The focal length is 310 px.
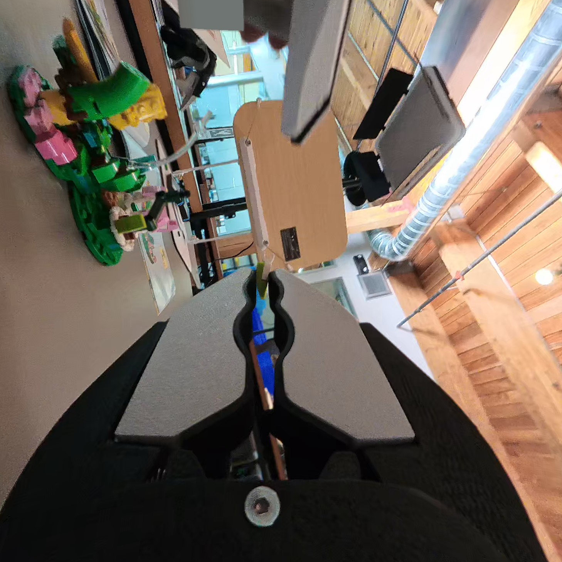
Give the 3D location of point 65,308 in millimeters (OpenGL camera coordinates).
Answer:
(-102, -13, -141)

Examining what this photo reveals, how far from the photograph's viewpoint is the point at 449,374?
13.069 feet

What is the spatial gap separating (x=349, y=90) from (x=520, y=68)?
3.620 m

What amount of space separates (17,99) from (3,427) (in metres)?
0.136

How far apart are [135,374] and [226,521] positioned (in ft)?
0.139

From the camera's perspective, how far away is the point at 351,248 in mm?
4786

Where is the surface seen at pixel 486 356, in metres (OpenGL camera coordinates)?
(2.302, -0.866, -3.619)

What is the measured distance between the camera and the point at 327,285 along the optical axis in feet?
15.338

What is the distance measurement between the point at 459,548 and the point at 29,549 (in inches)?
2.56

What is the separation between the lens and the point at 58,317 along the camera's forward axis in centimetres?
13.3

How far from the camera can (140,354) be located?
0.266 ft

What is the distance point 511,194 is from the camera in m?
2.950

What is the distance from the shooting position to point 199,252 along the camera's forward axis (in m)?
2.247

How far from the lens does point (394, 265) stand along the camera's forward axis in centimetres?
464.2

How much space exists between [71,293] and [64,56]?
0.375 ft

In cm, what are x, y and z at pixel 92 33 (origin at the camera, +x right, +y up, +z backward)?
(-16.8, 21.8, -27.3)

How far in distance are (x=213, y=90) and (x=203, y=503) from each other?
577.6 centimetres

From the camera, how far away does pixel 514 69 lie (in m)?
1.899
